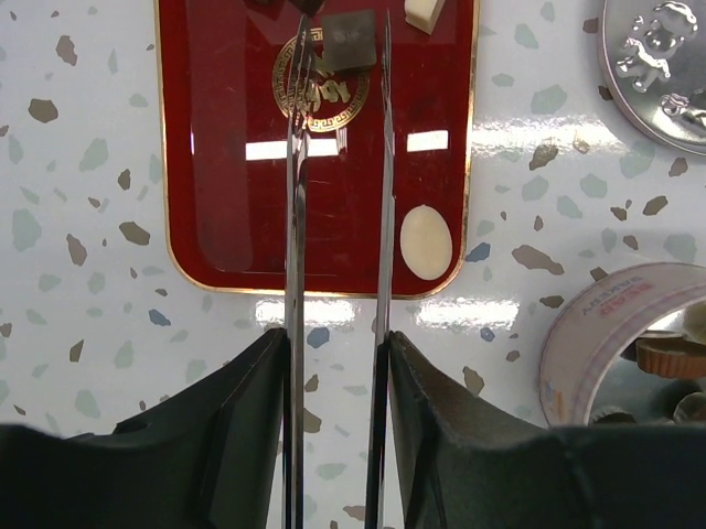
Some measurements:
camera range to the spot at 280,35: 23.7 cm
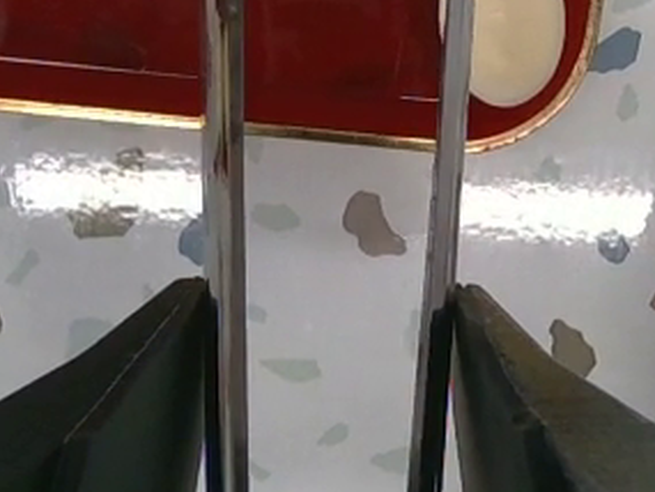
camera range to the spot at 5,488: 7.2 cm
